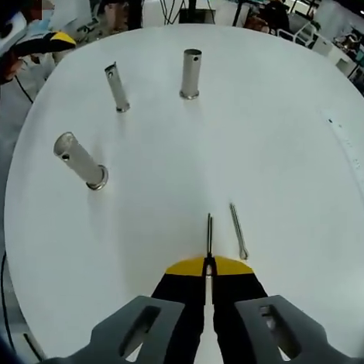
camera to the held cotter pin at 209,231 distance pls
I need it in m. The camera is 0.135 meters from the held cotter pin at 209,231.
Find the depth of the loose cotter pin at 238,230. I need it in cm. Somewhere near 13.5 centimeters.
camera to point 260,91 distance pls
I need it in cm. I'd estimate 20.6 centimeters.
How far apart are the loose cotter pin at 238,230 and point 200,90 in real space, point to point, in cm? roughly 18.3 centimeters
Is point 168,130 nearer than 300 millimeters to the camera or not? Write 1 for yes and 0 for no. 1
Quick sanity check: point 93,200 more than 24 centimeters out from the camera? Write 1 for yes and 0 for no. 0
